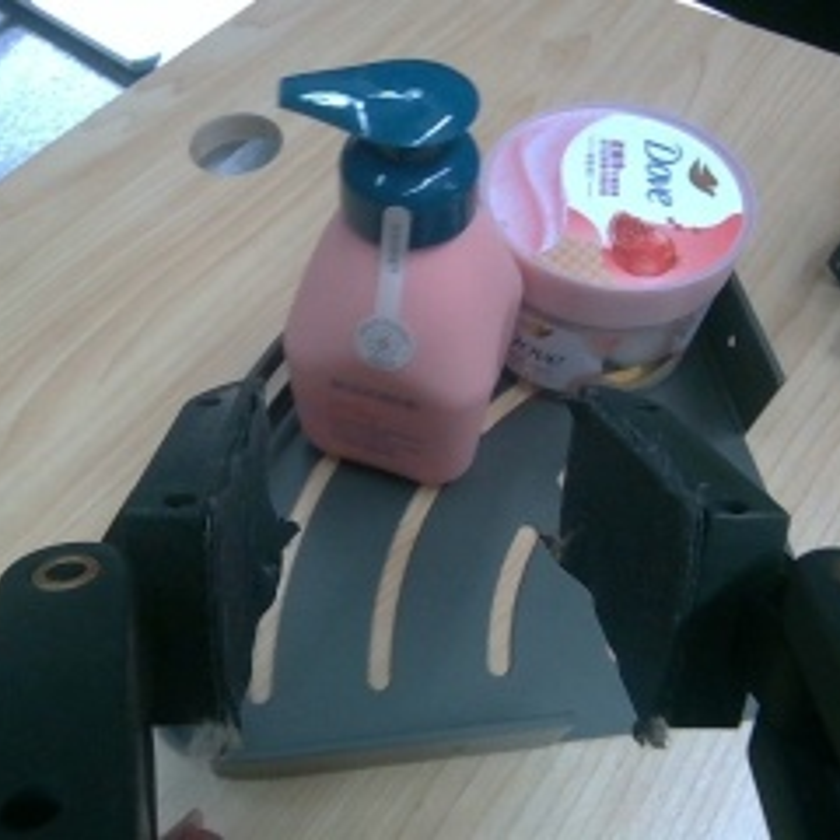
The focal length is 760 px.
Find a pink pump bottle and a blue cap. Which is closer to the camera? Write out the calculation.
Pink pump bottle: pixel (397, 330), depth ≈ 21.8 cm
Blue cap: pixel (397, 103), depth ≈ 18.4 cm
Compare the depths: 18.4 < 21.8
Answer: blue cap
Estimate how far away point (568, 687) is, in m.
0.251
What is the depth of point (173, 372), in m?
0.328
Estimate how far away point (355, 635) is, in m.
0.265
